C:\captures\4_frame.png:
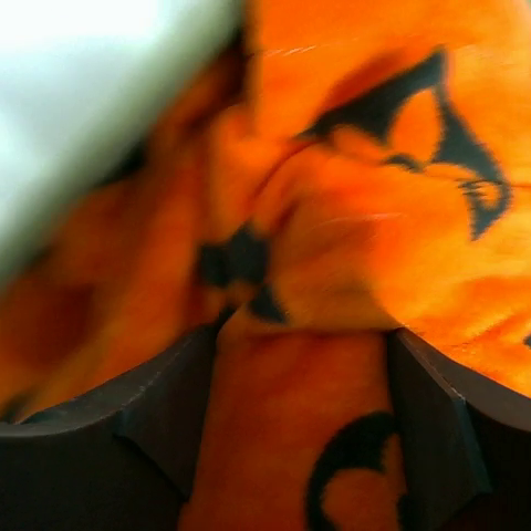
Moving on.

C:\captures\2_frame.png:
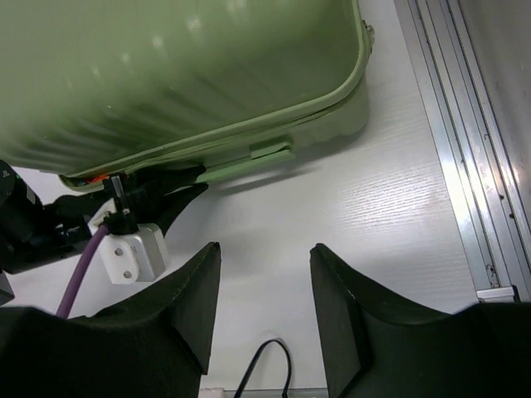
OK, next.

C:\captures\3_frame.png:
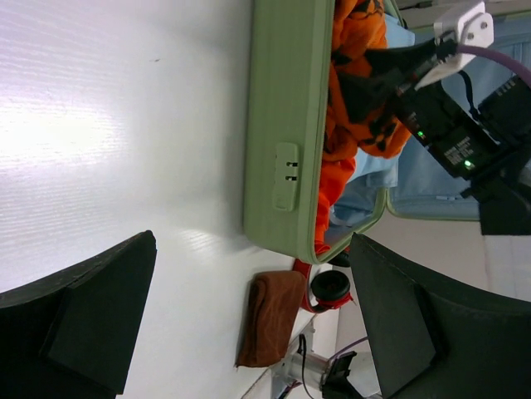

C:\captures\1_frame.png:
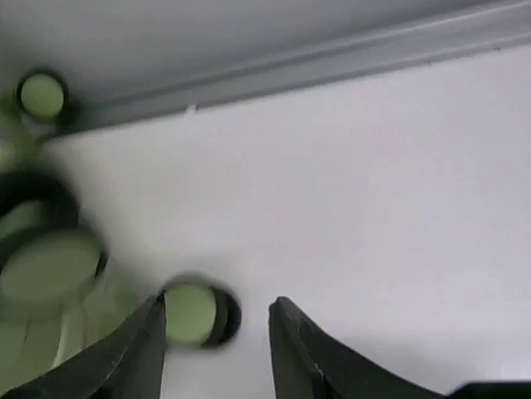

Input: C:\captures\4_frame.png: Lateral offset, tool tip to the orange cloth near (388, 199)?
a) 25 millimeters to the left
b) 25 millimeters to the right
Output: b)
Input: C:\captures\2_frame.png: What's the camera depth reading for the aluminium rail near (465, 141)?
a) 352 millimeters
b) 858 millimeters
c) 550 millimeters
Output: a)
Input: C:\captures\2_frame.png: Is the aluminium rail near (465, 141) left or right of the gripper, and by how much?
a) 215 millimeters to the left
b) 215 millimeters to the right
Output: b)
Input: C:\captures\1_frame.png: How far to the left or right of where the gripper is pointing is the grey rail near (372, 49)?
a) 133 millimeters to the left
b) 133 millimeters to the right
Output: b)
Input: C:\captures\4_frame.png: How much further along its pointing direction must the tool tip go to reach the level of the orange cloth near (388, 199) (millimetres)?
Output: 13 millimeters
